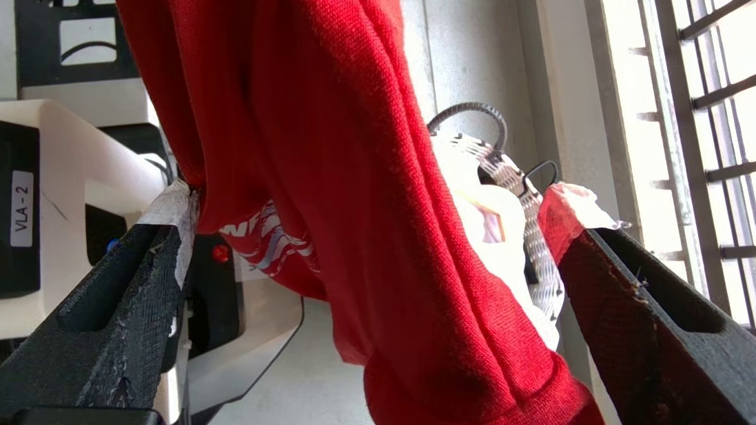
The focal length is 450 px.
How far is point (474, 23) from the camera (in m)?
1.127
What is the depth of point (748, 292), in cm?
72.3
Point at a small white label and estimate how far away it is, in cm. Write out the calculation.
Pixel: (22, 178)
Edge pixels: (21, 247), (23, 172)
Span in the image = √((23 - 21)² + (247 - 172)²) = 75 px
True span ≈ 4.1 cm
Distance = focal length · true span / span in the image = 450 · 4.1 / 75 = 24.6 cm
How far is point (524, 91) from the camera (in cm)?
111.2
